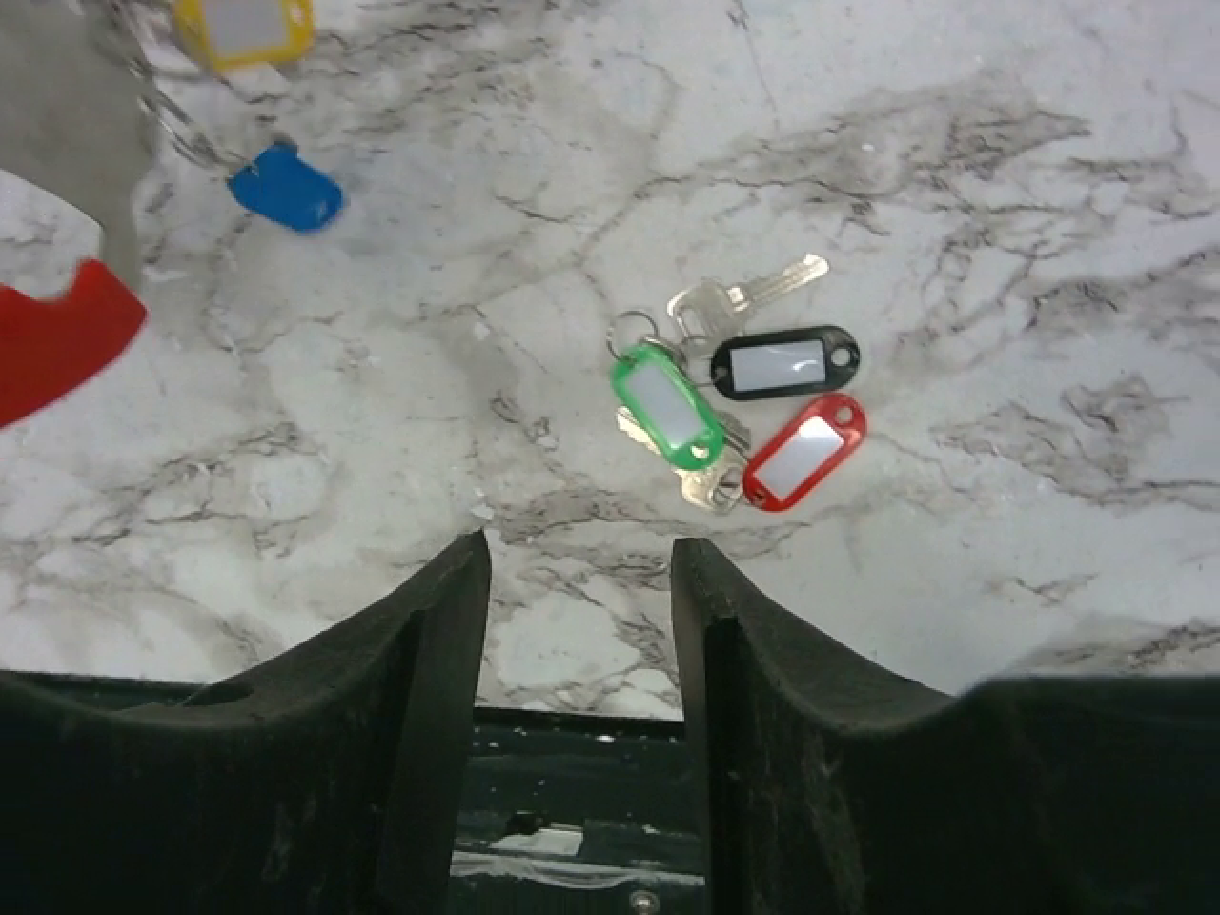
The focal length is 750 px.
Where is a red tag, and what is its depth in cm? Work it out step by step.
Location: (814, 443)
Opposite edges: (750, 502), (856, 404)
Size in the image = √((856 - 750)² + (502 - 404)²) = 144 px
True size ≈ 4.9 cm
Distance from the camera = focal length × true size / size in the image = 750 × 4.9 / 144 = 25.5 cm
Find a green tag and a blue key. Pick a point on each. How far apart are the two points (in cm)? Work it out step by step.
Green tag: pixel (671, 410), depth ≈ 25.8 cm
Blue key: pixel (281, 189), depth ≈ 26.5 cm
Offset across the image ≈ 15.9 cm
Depth offset = 26.5 - 25.8 = 0.7 cm
Distance = √(offset across the image² + depth offset²) = √(15.9² + 0.7²) = 15.9 cm
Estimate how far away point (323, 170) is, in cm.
26.3
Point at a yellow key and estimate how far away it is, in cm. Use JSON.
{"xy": [225, 33], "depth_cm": 25.7}
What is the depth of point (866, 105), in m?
0.228
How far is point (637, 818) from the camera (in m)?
0.305
